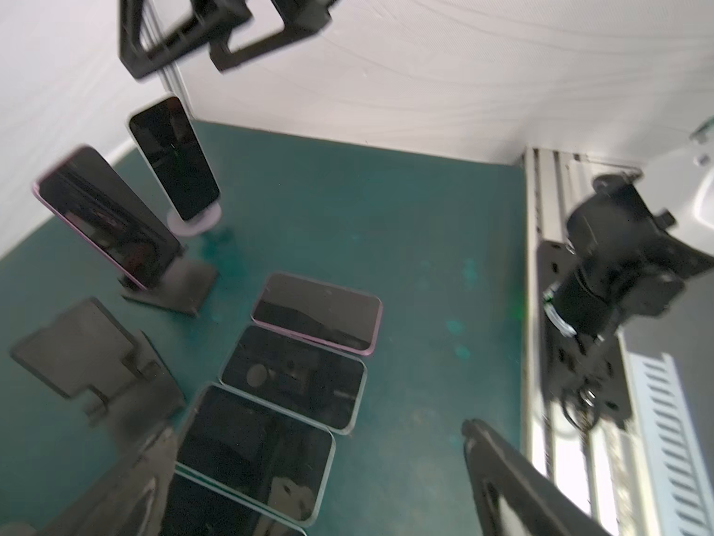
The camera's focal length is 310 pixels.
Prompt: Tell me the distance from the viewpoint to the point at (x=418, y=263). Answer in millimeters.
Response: Its depth is about 424 mm.

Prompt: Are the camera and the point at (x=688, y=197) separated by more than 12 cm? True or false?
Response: True

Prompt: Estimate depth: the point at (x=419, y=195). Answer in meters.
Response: 0.499 m.

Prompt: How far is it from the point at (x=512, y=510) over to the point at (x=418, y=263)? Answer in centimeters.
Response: My estimate is 35.2 cm.

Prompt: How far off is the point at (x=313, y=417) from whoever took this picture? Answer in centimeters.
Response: Its depth is about 30.5 cm.

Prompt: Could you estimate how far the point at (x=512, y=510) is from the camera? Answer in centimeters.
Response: It's roughly 7.9 cm from the lens.

